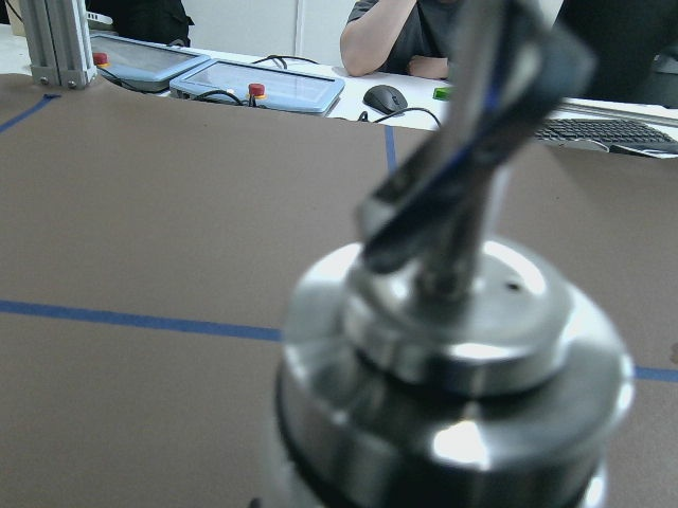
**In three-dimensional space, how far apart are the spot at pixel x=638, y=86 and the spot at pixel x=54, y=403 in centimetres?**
83.8 cm

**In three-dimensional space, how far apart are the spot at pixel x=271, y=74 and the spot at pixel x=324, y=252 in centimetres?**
75.1 cm

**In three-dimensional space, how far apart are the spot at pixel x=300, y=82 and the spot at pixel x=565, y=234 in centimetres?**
70.4 cm

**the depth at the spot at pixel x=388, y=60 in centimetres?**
128.0 cm

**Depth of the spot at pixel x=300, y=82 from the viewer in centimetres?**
100.1 cm

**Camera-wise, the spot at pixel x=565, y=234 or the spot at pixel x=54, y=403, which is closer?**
the spot at pixel x=54, y=403

